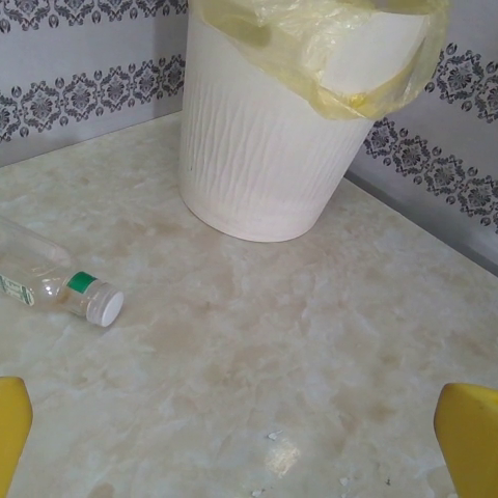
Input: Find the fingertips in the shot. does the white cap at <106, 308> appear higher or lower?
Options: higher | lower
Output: higher
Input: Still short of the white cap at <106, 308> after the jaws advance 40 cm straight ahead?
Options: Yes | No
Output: No
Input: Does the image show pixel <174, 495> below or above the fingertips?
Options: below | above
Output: below
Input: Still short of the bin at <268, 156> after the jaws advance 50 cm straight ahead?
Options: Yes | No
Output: No
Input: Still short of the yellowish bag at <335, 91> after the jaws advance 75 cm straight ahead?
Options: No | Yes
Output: No
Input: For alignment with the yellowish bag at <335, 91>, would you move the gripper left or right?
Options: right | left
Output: right
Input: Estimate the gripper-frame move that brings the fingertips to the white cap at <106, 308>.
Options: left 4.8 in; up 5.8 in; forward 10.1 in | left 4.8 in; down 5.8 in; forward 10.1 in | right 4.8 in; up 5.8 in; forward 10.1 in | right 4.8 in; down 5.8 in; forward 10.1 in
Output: left 4.8 in; down 5.8 in; forward 10.1 in
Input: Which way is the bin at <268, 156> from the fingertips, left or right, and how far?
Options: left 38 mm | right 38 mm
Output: right 38 mm
